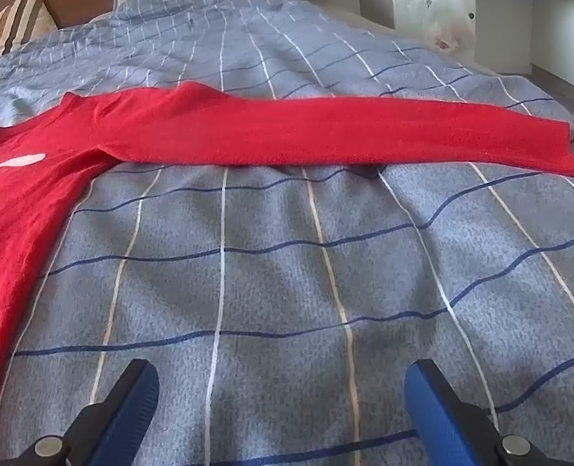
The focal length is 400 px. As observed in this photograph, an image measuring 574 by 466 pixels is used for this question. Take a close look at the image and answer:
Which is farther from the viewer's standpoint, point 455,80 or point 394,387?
point 455,80

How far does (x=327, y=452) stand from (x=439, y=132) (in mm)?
207

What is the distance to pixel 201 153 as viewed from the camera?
0.257 m

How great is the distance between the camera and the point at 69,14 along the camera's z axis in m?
1.446

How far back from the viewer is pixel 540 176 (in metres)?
0.183

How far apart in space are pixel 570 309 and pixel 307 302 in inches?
4.19

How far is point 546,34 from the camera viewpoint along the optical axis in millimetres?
1782

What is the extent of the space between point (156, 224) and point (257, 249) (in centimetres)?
6.0

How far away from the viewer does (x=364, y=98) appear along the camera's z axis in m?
0.294

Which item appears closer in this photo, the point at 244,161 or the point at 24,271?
the point at 24,271

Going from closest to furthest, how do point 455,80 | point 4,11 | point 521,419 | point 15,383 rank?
point 521,419
point 15,383
point 455,80
point 4,11

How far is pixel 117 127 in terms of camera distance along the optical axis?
341mm

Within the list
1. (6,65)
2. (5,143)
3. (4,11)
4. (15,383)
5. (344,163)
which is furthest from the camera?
(4,11)

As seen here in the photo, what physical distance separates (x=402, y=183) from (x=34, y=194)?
25.3cm

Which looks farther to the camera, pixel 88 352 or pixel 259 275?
pixel 259 275

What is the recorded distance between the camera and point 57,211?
21.7cm

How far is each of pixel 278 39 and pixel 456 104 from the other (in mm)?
342

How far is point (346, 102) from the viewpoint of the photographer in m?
0.293

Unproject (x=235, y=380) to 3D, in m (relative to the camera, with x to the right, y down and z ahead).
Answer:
(-0.017, 0.050, 0.127)

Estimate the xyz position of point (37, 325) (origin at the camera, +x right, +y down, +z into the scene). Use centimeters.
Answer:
(-11.5, 4.1, 15.3)

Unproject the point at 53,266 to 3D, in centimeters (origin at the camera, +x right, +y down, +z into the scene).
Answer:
(-12.3, 1.6, 18.3)

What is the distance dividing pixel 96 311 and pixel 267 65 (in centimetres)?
33.6

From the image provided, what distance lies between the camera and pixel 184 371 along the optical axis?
134mm
